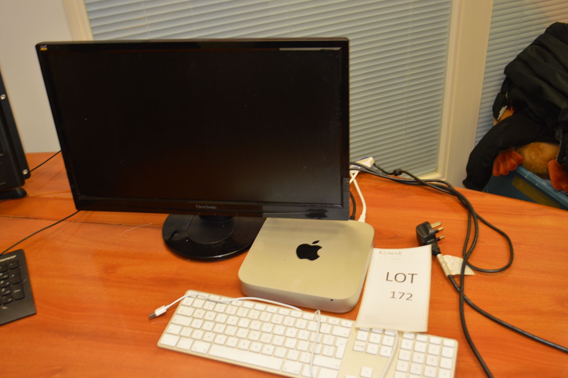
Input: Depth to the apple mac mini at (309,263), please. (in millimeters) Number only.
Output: 982
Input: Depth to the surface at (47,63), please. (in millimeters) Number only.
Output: 990
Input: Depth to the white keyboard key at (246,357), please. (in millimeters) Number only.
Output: 877
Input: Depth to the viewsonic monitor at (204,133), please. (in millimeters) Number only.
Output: 991
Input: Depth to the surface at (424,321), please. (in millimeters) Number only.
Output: 888
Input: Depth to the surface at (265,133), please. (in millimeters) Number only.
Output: 973
